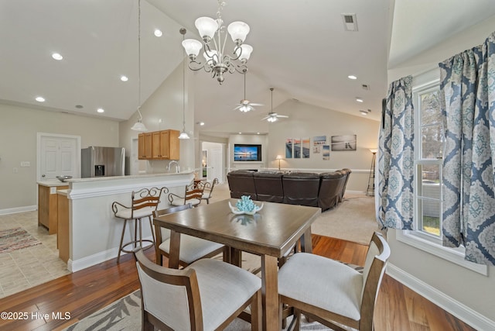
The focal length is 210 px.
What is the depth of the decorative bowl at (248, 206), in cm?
167.2
